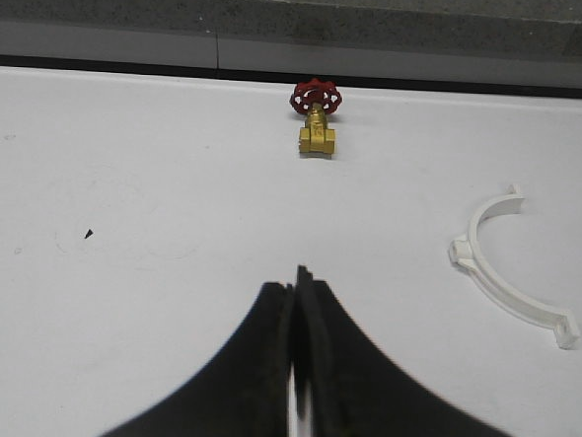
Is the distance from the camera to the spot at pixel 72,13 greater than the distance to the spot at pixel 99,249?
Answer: yes
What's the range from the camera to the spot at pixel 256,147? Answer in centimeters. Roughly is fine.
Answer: Judging by eye, the spot at pixel 256,147 is 47 centimeters from the camera.
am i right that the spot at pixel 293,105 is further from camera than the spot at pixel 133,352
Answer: yes
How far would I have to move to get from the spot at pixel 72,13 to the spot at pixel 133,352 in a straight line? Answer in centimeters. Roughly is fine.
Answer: The straight-line distance between the spot at pixel 72,13 and the spot at pixel 133,352 is 35 centimeters.
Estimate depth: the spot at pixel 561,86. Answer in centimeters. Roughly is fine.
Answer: In this image, the depth of the spot at pixel 561,86 is roughly 55 centimeters.
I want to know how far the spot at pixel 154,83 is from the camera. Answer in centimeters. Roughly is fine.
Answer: Looking through the camera, the spot at pixel 154,83 is about 53 centimeters away.
